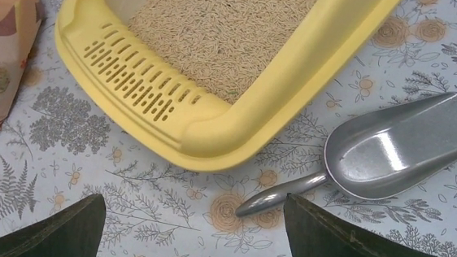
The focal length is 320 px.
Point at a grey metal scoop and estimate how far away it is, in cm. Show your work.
Pixel: (385, 150)
Edge pixels: (339, 126), (357, 198)
Span in pixels = √((357 - 339)² + (198 - 126)²) = 74 px
True span ≈ 7.1 cm
Depth = focal length × true span / span in pixels = 320 × 7.1 / 74 = 30.7 cm
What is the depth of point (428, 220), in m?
0.305
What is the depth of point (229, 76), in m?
0.361
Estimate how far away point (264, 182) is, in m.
0.347
